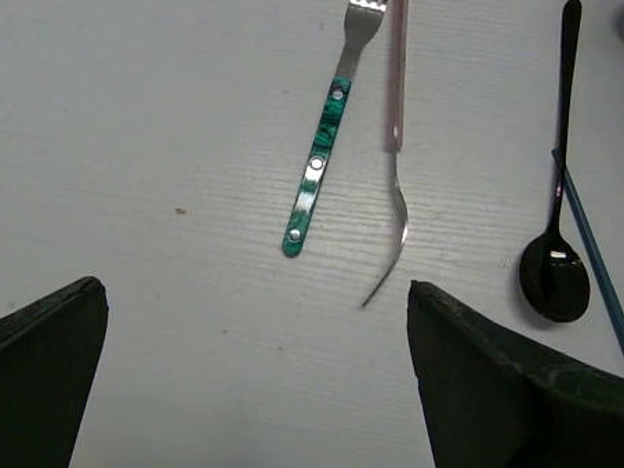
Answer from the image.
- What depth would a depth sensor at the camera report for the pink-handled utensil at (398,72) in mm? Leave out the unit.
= 350
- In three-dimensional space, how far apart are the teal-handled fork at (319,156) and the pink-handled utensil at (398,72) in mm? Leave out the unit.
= 78
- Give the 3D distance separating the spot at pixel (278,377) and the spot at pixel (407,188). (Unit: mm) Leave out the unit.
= 138
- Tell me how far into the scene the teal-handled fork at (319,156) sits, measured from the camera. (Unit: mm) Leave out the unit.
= 331
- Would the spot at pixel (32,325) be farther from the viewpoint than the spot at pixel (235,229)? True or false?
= False.
